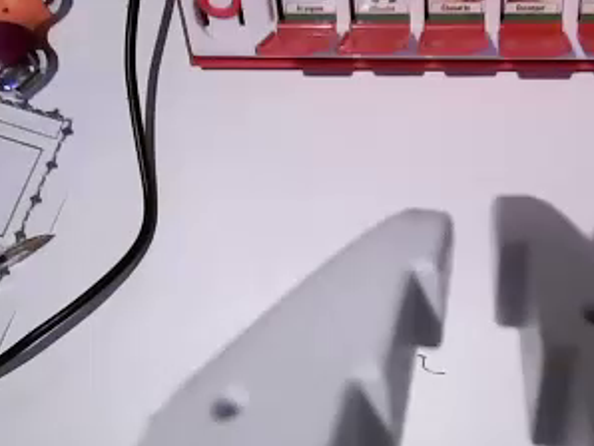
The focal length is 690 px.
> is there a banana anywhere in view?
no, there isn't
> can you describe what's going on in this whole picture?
a blurry grey gripper reaches in from the bottom over a pale, mostly empty surface. a black cable curves down the left side, near a printed sheet with a decorative border and something orange and purple in the corner. along the top there's a red and white tray-like item with a row of labelled compartments.
> I need to know which is nearer the camera, the spot at (178, 419) or the white table at (369, 148).
The spot at (178, 419)
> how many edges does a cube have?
12 edges
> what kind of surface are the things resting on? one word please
table
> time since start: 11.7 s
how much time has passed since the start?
11.7 seconds have passed since the start.
